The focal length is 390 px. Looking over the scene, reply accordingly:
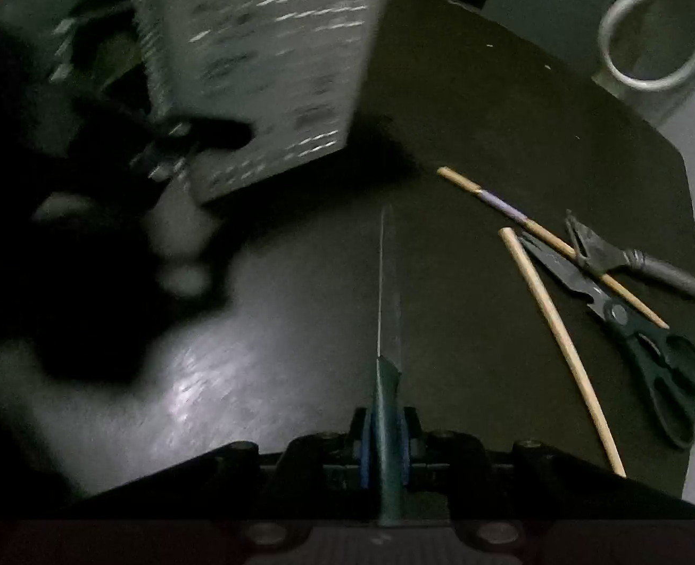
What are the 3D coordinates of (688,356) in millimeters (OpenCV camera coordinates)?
(264, 50, 218)

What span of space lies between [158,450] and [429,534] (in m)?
0.148

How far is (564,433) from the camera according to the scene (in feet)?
0.605

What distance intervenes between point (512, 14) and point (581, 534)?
1.248 meters

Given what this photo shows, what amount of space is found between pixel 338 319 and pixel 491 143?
8.20 inches

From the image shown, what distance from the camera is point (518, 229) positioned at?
253 mm

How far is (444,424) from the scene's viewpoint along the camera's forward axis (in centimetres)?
18.0

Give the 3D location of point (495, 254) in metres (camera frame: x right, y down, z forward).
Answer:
(0.093, -0.019, 0.238)

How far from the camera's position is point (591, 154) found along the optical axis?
0.331 metres

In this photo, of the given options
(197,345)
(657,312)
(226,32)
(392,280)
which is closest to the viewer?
(226,32)

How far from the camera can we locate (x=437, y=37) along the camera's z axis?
1.310ft

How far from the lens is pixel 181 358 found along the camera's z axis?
6.96 inches

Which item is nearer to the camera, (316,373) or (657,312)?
(316,373)

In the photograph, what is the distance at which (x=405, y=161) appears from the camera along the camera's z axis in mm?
268

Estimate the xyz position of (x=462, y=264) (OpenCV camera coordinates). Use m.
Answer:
(0.069, -0.011, 0.230)

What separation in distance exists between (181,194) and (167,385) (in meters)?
0.118

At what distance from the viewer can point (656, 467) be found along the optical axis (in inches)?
7.01

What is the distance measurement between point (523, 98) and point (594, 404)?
0.319m

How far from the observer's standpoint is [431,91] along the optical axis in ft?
1.068

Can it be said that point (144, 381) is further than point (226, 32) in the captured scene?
Yes

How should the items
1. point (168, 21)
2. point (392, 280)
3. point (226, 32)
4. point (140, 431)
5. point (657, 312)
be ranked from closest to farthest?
1. point (168, 21)
2. point (226, 32)
3. point (140, 431)
4. point (392, 280)
5. point (657, 312)

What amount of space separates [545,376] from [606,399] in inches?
1.97
